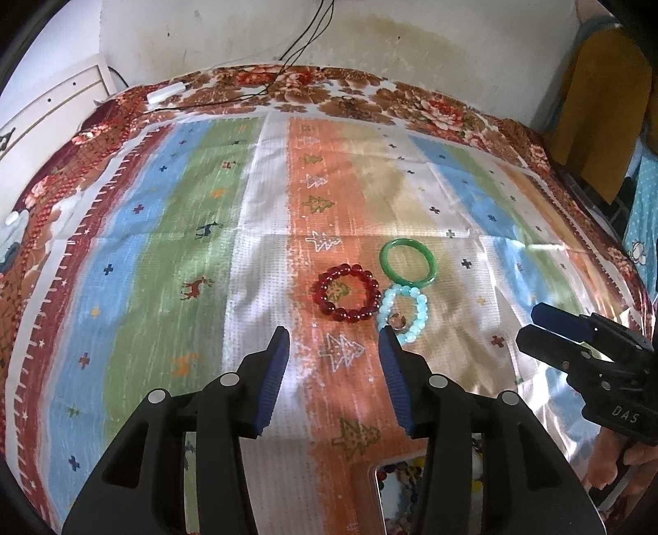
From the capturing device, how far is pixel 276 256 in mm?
271

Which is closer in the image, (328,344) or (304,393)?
(304,393)

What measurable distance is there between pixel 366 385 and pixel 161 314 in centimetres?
20.3

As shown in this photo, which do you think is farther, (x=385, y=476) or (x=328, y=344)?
(x=328, y=344)

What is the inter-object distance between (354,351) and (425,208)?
26.1 cm

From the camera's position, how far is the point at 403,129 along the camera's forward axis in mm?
611

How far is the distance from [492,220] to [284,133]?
0.44 m

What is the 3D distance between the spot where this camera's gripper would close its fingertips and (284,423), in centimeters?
9.8

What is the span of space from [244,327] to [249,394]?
0.493 ft

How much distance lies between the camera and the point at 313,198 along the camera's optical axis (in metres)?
0.34

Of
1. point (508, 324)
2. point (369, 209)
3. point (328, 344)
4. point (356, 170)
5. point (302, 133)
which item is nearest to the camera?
point (328, 344)

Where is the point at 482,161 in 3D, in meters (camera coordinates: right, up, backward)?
(0.444, 0.328, -0.608)

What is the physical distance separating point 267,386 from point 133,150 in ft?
1.94

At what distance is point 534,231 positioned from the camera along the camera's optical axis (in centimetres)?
43.1

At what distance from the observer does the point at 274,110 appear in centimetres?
54.4

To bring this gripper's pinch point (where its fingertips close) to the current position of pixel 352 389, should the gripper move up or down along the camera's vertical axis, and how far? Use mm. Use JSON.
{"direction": "down", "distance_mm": 65}

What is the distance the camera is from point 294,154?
1.357ft

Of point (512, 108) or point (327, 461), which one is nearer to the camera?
point (327, 461)

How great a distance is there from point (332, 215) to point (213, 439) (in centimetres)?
30.4

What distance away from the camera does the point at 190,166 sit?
0.35 m

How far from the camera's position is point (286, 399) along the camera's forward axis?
181 mm

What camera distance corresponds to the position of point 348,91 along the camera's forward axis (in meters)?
0.68

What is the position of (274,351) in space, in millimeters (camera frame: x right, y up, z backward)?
(-24, -32, -98)

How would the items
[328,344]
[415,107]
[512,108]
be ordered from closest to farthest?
[328,344] → [415,107] → [512,108]

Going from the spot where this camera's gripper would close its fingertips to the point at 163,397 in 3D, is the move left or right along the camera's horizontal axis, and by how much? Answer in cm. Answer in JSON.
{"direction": "left", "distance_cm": 5.6}

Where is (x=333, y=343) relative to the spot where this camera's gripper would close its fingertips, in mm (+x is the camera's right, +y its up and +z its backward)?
(1, -30, -93)

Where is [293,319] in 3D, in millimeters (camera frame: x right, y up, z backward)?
(-37, -44, -230)
